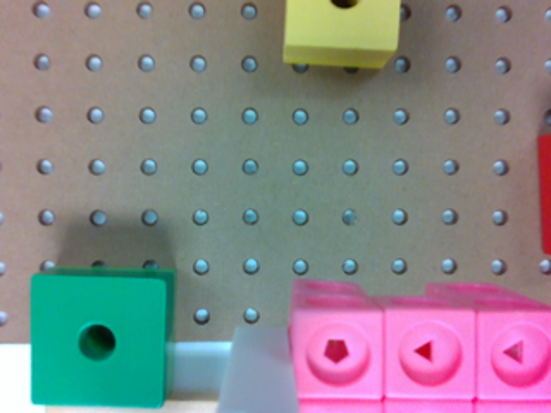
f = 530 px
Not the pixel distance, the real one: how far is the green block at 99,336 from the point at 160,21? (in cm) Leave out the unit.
15.5
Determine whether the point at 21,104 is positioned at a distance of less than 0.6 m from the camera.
Yes.
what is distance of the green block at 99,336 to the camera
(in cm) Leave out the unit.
25.4
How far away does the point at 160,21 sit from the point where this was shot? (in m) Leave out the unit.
0.260
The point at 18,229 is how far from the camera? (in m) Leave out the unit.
0.264
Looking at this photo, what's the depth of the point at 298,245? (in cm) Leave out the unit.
26.7
